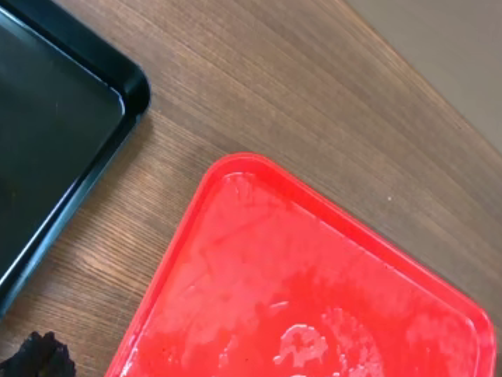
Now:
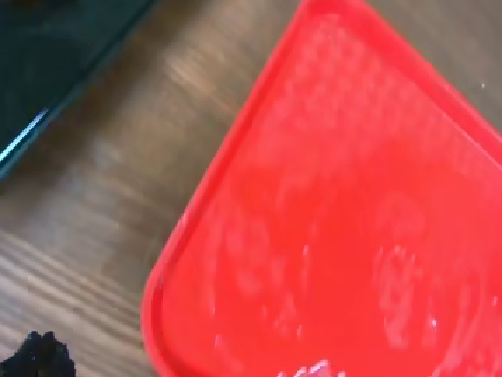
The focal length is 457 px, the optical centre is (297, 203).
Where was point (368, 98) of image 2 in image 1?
[272, 242]
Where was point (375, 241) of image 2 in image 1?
[276, 374]
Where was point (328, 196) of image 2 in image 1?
[232, 343]
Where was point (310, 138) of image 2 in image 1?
[215, 293]
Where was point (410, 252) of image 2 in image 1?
[309, 376]
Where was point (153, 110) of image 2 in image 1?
[66, 302]
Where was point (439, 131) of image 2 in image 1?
[343, 255]
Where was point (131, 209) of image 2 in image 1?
out of view
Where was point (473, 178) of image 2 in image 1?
[375, 292]
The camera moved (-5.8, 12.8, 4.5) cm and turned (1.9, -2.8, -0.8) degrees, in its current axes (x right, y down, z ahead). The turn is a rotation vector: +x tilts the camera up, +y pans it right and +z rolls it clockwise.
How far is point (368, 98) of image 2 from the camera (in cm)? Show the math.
Same point in image 1: (272, 242)
Lens distortion: small
Corrected for the turn = (272, 242) rotated by (-1.9, 2.8, 0.8) degrees = (294, 257)
Parallax in y = 257 - 98 = 159 px
Pixels from centre = 257 - 203 = 54 px
Depth = (focal length * move down - pixels from centre * move ahead) / parallax = (457 * 12.8 - 54 * 4.5) / 159 = (5849.6 - 243) / 159 = 5606.6 / 159 = 35.3 cm
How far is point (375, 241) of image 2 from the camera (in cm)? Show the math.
Same point in image 1: (276, 374)
Lens distortion: small
Corrected for the turn = (276, 374) rotated by (-1.9, 2.8, 0.8) degrees = (296, 391)
Parallax in y = 391 - 241 = 150 px
Pixels from centre = 391 - 203 = 188 px
Depth = (focal length * move down - pixels from centre * move ahead) / parallax = (457 * 12.8 - 188 * 4.5) / 150 = (5849.6 - 846) / 150 = 5003.6 / 150 = 33.4 cm
